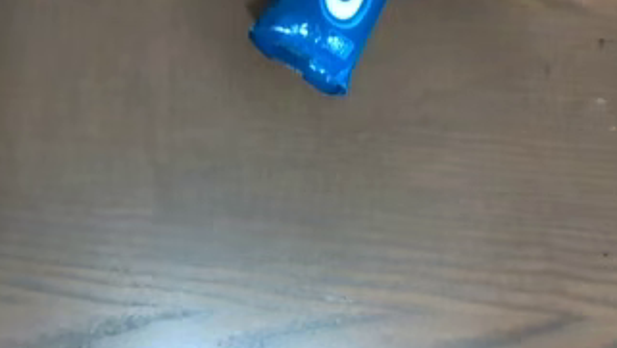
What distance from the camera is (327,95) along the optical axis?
351mm

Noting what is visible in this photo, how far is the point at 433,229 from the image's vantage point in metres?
0.357

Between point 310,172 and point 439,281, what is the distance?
97 millimetres

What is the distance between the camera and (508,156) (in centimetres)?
36.0

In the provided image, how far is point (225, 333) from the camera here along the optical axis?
1.138ft

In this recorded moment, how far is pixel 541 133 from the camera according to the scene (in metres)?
0.362

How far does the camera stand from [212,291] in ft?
1.136

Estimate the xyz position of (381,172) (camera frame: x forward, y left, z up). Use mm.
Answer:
(354, -42, 1)

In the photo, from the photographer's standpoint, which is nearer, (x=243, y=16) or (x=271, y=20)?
(x=271, y=20)

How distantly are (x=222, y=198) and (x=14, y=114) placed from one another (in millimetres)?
118

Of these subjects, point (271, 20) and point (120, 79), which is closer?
point (271, 20)

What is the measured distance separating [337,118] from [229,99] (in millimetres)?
61

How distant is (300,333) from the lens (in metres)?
0.350

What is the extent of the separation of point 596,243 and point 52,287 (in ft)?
1.018

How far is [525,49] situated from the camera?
36.1cm

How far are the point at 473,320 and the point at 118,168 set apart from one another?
218 millimetres

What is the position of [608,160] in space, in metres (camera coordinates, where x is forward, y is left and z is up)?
(0.366, -0.181, 0.008)

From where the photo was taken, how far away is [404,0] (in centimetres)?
35.5

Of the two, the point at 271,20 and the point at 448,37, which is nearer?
the point at 271,20

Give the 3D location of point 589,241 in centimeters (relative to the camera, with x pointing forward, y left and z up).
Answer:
(36.5, -16.8, -4.0)

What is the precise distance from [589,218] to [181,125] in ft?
0.798
